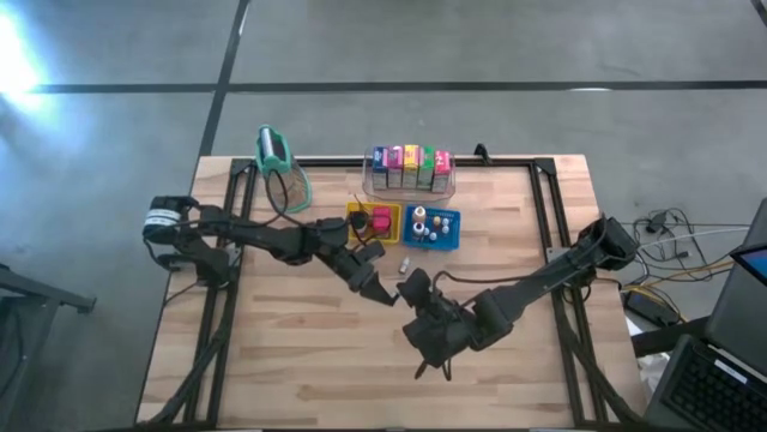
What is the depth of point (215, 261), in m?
0.895
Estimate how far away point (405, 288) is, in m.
0.701
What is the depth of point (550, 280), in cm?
62.6
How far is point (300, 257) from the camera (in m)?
0.783
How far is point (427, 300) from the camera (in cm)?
74.2
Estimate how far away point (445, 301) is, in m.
0.730
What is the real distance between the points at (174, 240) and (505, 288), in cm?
58.2
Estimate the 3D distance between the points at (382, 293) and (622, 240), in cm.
44.6
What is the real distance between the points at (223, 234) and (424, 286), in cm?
38.7
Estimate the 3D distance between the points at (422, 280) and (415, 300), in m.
0.041
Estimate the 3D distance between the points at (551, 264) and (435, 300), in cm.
22.2
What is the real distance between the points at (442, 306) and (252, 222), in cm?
40.0
